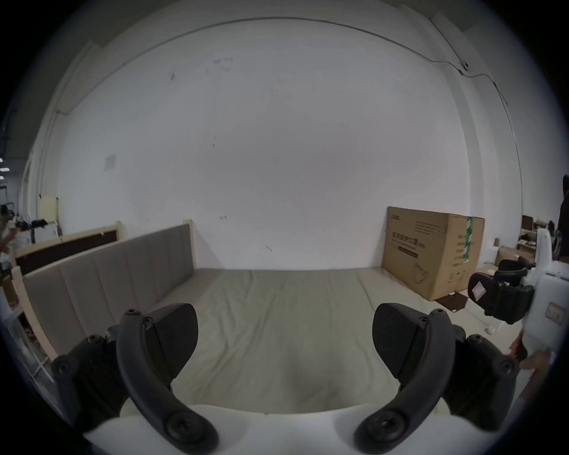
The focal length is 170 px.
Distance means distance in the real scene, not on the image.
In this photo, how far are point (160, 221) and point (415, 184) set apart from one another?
2.18 m

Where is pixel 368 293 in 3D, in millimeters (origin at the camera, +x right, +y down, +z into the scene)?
(476, 370, 840)

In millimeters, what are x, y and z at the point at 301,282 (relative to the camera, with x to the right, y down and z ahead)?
(104, 340, 1012)

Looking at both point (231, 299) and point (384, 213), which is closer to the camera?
point (231, 299)

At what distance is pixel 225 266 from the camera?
3.962ft

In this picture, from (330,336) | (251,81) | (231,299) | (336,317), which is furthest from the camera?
(251,81)

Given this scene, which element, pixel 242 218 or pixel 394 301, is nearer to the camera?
pixel 394 301

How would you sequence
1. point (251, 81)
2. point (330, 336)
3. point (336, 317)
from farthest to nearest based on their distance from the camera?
point (251, 81) → point (336, 317) → point (330, 336)

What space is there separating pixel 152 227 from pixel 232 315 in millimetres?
1092

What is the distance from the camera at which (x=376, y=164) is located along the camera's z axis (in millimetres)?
1130

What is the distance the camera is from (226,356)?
42.6 cm

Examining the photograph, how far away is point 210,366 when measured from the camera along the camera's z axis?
373 mm

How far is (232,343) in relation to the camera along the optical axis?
492 millimetres

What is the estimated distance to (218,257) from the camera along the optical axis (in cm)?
119.7

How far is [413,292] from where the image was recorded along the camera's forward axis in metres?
0.77

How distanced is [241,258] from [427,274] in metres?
1.24

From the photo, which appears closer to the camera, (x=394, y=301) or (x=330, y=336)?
(x=330, y=336)

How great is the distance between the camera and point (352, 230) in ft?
3.95

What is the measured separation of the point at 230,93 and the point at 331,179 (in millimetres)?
1063

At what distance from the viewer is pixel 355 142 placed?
1104mm

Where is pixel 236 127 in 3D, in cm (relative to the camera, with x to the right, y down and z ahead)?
(-35.6, -74.2, 107.1)

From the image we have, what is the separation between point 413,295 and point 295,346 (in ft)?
2.47

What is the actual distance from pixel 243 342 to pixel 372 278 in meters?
0.91
